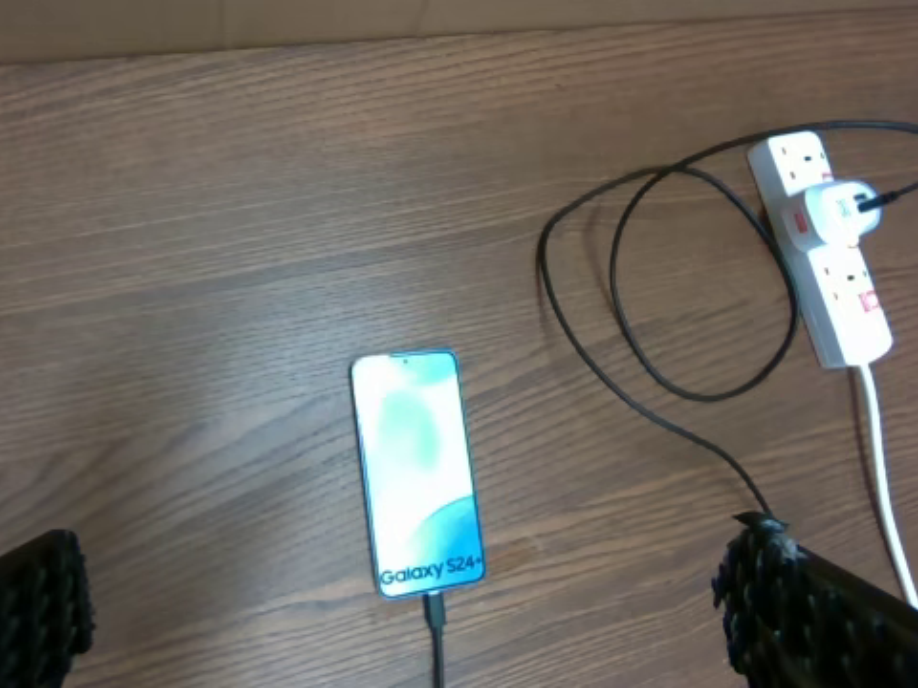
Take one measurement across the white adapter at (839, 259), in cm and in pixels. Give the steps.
Real span ≈ 20.2 cm
Endpoints: (797, 133), (873, 359)
Apparent span = √((873 - 797)² + (359 - 133)²) = 238 px
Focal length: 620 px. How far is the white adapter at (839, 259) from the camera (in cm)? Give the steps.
Distance from the camera = focal length · real span / apparent span = 620 · 20.2 / 238 = 52.6 cm
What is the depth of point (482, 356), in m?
0.453
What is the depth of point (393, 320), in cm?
44.0
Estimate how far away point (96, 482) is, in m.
0.375
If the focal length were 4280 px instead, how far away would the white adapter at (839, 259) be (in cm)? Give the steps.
Distance from the camera = focal length · real span / apparent span = 4280 · 20.2 / 238 = 363.3 cm
